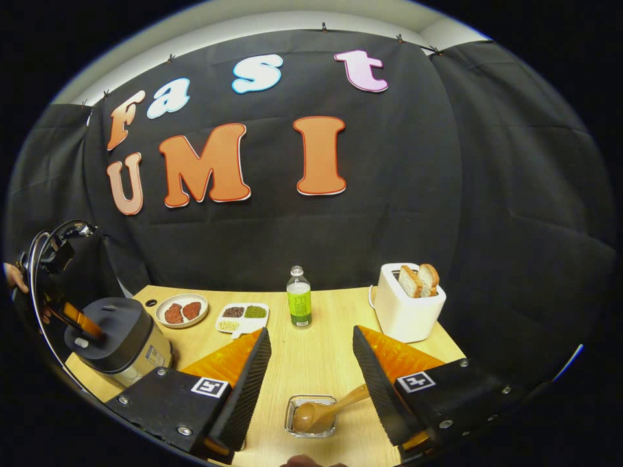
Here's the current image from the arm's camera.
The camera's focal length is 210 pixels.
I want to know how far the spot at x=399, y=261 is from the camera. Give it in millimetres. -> About 733 millimetres
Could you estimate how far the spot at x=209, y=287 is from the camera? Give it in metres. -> About 0.768 metres
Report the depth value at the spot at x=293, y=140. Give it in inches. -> About 24.1 inches
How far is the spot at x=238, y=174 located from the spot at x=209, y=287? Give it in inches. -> About 20.8 inches
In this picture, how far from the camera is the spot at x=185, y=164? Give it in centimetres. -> About 61.2 centimetres
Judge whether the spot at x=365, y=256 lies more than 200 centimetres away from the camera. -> No
